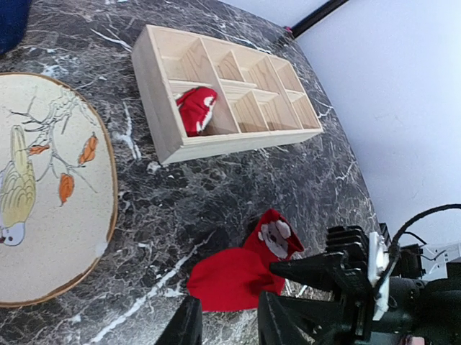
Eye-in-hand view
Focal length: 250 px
offset fingertips→the plate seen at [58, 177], gripper frame, all three axes
A rough figure will do.
Answer: Left: 14cm, up: 1cm, forward: 10cm.
Does pointing the jaws straight at the wooden tray seen at [248, 100] require an upward or a downward shift in the gripper camera image?
Answer: Up.
side-to-side offset of the wooden tray seen at [248, 100] from fingertips
A rough figure will do.
Answer: Right: 3cm.
